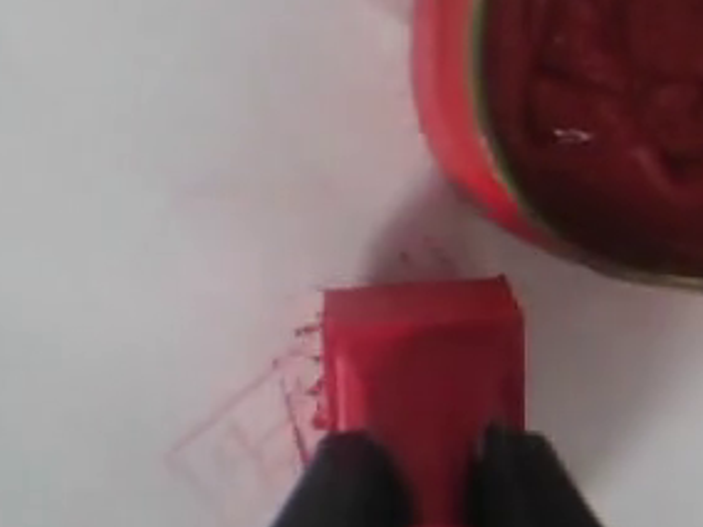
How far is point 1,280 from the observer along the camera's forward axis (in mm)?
135

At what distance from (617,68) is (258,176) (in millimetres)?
44

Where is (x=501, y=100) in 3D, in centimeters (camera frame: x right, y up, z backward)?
(1.7, 1.8, -13.4)

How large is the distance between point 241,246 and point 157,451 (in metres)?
0.03

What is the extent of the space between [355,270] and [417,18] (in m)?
0.03

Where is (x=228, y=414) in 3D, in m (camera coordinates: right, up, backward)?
(-0.014, -0.018, -0.145)

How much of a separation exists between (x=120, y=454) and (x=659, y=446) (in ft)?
0.23

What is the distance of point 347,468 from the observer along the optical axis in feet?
0.35

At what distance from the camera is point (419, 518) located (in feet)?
0.36

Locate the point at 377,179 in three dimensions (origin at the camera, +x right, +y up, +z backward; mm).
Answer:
(3, 10, -147)

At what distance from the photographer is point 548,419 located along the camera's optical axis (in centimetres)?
15.6

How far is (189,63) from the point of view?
138 mm

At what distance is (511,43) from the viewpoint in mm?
133

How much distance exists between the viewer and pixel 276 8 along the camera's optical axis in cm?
14.0

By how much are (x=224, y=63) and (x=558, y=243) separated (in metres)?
0.04

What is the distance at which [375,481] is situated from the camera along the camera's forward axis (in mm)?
104

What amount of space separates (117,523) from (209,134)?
4.5 cm

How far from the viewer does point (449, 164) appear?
0.14m
